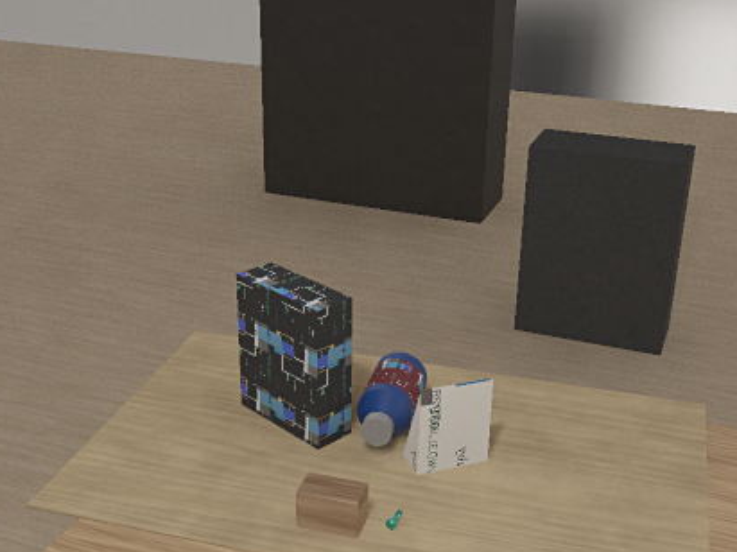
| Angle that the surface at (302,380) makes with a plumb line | 0° |
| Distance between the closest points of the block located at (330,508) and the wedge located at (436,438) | 81 millimeters |
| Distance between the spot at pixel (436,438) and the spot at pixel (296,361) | 151 millimeters |
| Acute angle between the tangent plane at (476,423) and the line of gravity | 0° |
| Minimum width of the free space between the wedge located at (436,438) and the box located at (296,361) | 62 millimeters |
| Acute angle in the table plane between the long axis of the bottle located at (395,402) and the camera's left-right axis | 76° |
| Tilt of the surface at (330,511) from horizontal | 90° |
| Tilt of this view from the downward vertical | 66° |
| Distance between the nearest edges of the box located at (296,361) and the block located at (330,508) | 90 millimeters |
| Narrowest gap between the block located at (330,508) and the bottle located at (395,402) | 92 millimeters |
